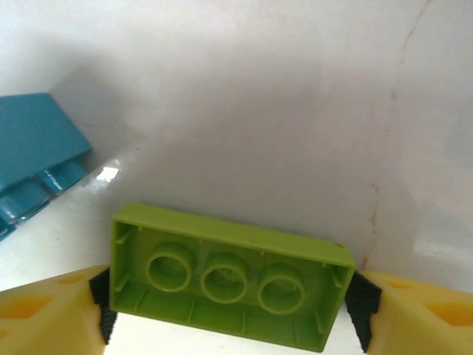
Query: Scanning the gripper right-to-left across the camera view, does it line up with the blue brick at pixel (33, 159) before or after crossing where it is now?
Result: after
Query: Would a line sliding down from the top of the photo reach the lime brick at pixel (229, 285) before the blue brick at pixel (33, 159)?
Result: no
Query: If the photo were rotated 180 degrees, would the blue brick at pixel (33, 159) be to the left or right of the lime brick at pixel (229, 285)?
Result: right
